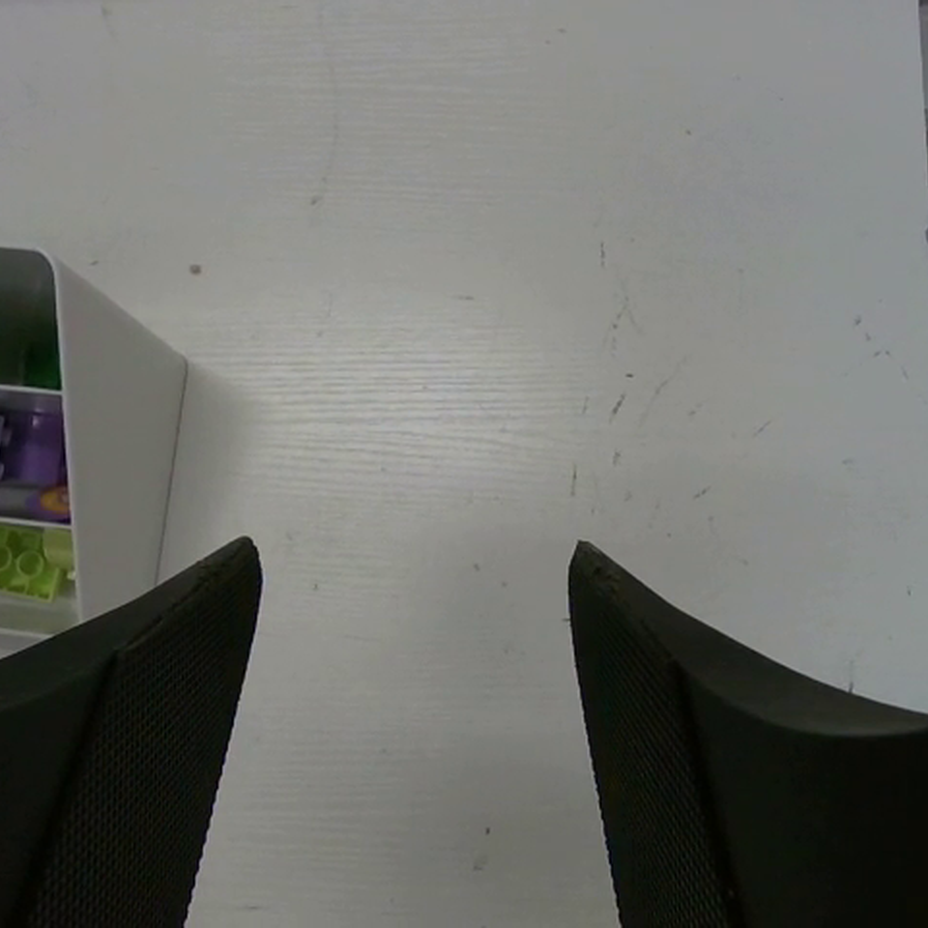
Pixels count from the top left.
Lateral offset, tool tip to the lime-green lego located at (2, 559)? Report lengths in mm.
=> Looks like 210 millimeters left.
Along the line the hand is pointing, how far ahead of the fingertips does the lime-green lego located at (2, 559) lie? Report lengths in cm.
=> Roughly 12 centimeters.
